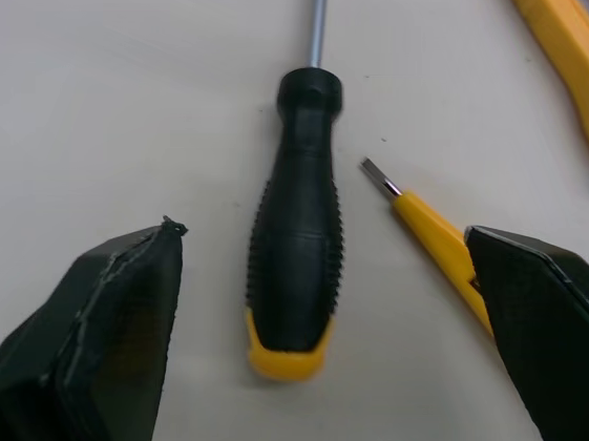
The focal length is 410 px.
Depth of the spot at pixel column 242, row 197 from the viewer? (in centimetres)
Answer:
13 cm
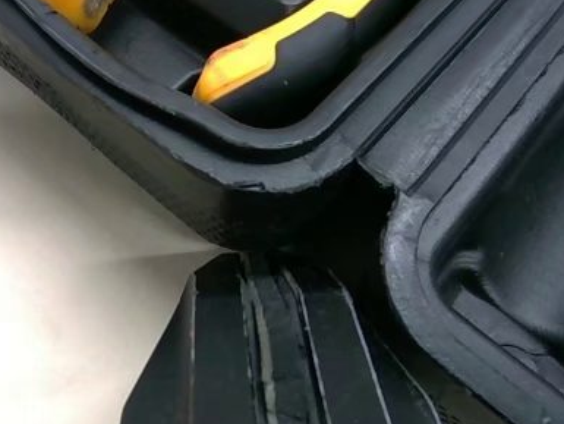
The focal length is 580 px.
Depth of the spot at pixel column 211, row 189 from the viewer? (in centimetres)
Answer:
7 cm
